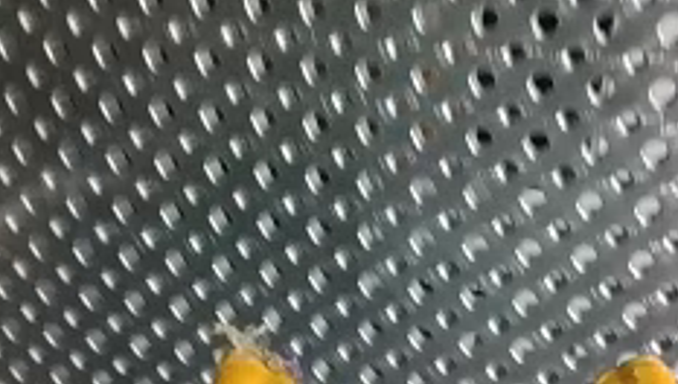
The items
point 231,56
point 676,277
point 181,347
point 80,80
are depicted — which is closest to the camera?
point 676,277

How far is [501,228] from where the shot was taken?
0.311 meters

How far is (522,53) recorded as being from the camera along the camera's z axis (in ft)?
0.957

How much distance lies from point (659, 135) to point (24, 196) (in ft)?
0.815

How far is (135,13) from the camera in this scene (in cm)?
33.0

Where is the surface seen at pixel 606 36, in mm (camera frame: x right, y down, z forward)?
(87, -51, 282)

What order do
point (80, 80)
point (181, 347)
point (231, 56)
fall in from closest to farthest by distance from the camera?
point (231, 56) < point (80, 80) < point (181, 347)

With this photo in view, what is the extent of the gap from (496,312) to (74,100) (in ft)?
0.587

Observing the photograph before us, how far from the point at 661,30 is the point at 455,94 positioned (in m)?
0.071

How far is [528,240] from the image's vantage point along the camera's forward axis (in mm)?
310

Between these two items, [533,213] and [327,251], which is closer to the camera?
[533,213]

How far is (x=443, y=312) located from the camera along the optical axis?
0.331 m

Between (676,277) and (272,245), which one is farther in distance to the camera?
(272,245)

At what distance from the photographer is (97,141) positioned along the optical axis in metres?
0.352

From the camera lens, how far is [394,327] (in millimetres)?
338

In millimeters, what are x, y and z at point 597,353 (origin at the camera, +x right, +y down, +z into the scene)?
(96, 60, 316)

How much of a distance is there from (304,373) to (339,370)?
0.015 meters

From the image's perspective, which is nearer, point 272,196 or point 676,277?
point 676,277

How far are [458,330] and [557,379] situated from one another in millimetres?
43

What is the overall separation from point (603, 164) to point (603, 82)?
0.028m

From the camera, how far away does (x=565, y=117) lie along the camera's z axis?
295 mm

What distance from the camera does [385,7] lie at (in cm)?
30.0

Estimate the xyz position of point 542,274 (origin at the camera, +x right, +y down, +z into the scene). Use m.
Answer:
(0.074, 0.030, 0.313)
